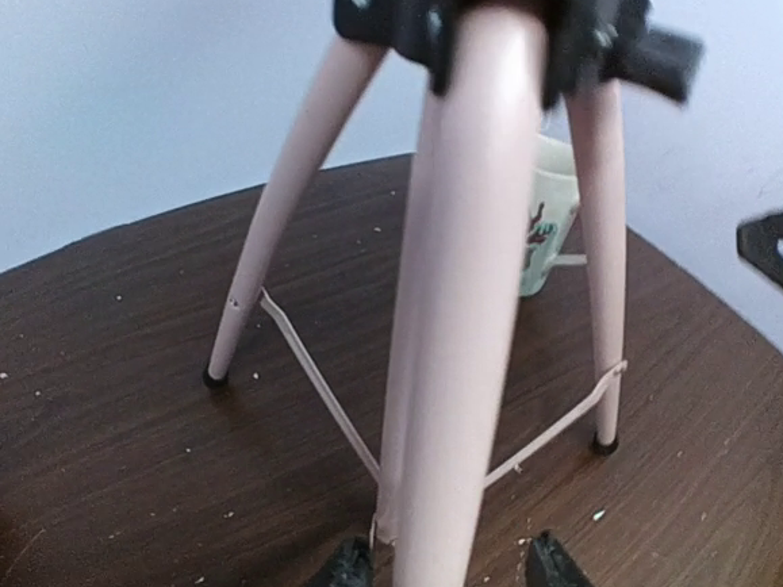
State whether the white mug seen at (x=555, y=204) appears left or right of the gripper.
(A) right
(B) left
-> (A) right
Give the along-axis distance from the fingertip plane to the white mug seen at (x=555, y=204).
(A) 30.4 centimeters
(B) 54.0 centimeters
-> (A) 30.4 centimeters
